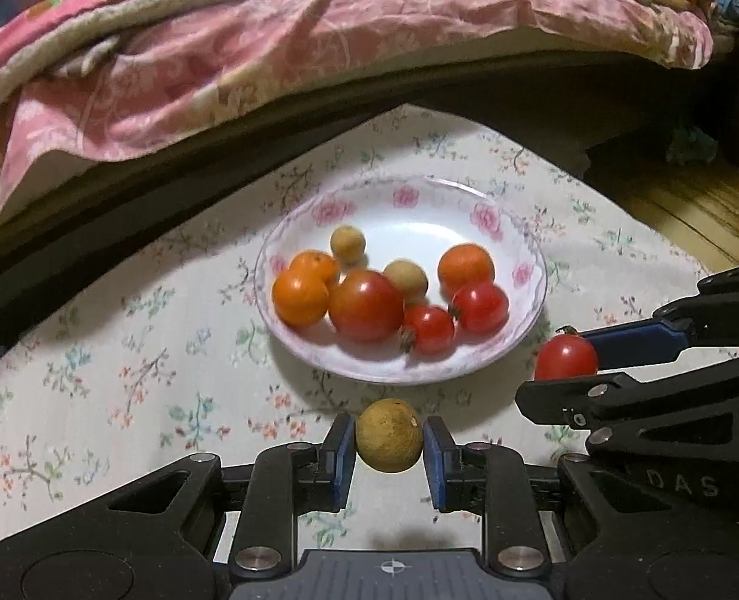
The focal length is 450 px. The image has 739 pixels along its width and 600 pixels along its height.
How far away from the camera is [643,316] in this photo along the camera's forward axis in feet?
0.89

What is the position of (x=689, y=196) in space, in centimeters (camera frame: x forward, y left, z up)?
(88.2, -79.4, 27.2)

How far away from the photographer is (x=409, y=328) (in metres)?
0.24

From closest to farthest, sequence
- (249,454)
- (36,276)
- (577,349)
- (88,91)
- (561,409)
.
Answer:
(561,409) → (577,349) → (249,454) → (88,91) → (36,276)

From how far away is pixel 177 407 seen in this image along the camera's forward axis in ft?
0.80

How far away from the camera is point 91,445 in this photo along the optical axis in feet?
0.75

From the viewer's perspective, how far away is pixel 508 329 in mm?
241

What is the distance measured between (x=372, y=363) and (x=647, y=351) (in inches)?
5.87

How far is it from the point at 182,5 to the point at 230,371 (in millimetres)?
306

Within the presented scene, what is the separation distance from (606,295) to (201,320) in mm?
287

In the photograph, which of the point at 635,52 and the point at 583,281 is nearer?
the point at 583,281

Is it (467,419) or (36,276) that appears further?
(36,276)

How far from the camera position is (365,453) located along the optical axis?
0.465ft

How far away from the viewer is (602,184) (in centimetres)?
89.8

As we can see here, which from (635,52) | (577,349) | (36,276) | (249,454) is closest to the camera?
(577,349)

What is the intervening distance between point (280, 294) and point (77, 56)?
254 millimetres

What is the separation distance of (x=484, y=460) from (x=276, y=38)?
0.35 m

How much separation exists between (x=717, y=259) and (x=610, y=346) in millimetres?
847

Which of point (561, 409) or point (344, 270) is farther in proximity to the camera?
point (344, 270)

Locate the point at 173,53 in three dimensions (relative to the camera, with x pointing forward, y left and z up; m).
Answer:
(0.284, 0.154, 0.193)

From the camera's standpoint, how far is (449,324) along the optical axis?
0.809ft

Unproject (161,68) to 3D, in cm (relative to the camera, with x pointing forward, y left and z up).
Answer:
(28.4, 16.2, 18.1)

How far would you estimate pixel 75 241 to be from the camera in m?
0.30
